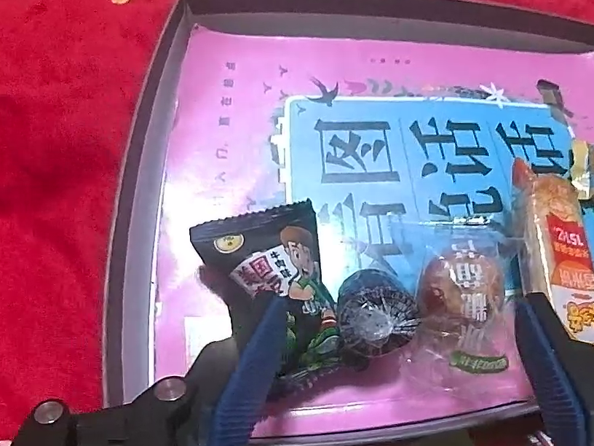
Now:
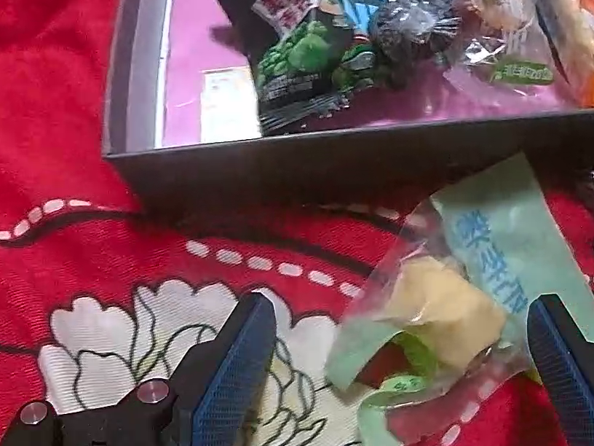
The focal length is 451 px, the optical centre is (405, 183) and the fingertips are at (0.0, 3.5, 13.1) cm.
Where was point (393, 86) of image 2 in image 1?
[356, 367]
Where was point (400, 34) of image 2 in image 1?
[360, 336]
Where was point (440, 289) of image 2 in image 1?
out of view
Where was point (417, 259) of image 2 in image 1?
out of view
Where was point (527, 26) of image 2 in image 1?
[486, 323]
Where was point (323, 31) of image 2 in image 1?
[291, 322]
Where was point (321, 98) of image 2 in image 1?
[289, 376]
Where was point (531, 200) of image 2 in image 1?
out of view
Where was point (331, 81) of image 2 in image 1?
[298, 364]
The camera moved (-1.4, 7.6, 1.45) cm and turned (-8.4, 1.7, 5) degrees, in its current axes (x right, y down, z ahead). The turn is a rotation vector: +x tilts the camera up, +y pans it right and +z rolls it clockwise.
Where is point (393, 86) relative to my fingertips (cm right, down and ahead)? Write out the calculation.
In image 1: (356, 367)
Lens distortion: large, but it has little effect on this depth
Corrected for the turn = (356, 367) rotated by (8.4, -1.7, -5) degrees = (358, 298)
Shift in y = 298 - 86 = 212 px
Pixels from centre = 298 - 183 = 115 px
Depth = (focal length · move down - pixels from centre · move ahead) / shift = (451 · 7.6 - 115 · 1.45) / 212 = (3427.6 - 166.75) / 212 = 3260.85 / 212 = 15.4 cm
Right of the camera = (x - centre x) · depth / focal length = (393 - 405) · 15.4 / 451 = -0.4 cm
Down from the camera = (y - centre y) · depth / focal length = (86 - 183) · 15.4 / 451 = -3.3 cm
Offset = (right, down, depth) - fingertips = (-0.4, -3.3, 15.4) - (0.0, 3.5, 13.1) = (-0.4, -6.8, 2.3) cm
Would closing now pinch that exact spot? no
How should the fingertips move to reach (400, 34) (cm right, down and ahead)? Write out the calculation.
In image 1: (360, 336)
Lens distortion: small
Corrected for the turn = (360, 336) rotated by (8.4, -1.7, -5) degrees = (359, 269)
Shift in y = 269 - 34 = 235 px
Pixels from centre = 269 - 183 = 86 px
Depth = (focal length · move down - pixels from centre · move ahead) / shift = (451 · 7.6 - 86 · 1.45) / 235 = (3427.6 - 124.7) / 235 = 3302.9 / 235 = 14.1 cm
Right of the camera ≈ -0.2 cm
Down from the camera ≈ -4.8 cm
Offset = (right, down, depth) - fingertips = (-0.2, -4.8, 14.1) - (0.0, 3.5, 13.1) = (-0.2, -8.3, 1.0) cm
Would closing now pinch that exact spot? no
